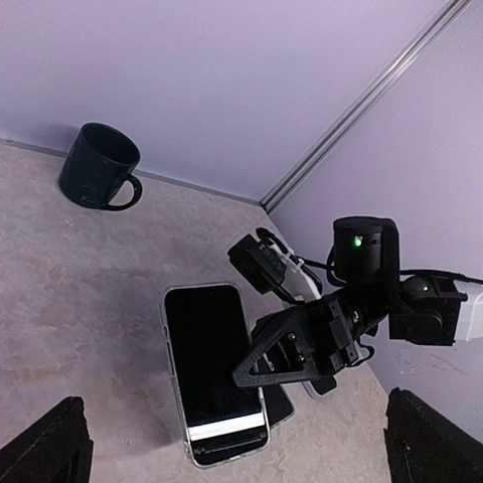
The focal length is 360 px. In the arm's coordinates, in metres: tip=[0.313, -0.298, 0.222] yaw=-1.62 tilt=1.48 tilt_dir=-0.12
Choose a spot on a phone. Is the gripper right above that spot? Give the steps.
Phone: pixel (223, 417)
Going straight down, the gripper lands: below the image
Error right in the image ≈ 0.094 m
Error up in the image ≈ 0.092 m
Image right, in the arm's axes = (cos(yaw), sin(yaw)) = (cos(-1.62), sin(-1.62)) = (-0.049, -0.999)
Image up, in the arm's axes = (-sin(yaw), cos(yaw)) = (0.999, -0.049)
Move = error right × image right + error up × image up = 0.094 × (-0.049, -0.999) + 0.092 × (0.999, -0.049) = (0.087, -0.098) m
New position = tip + move = (0.313, -0.298) + (0.087, -0.098) = (0.400, -0.396) m
Length of the move = √(0.087² + (-0.098)²) = 0.131 m
Lined up (within 0.02 m)? 0.131 ≥ 0.02, so no
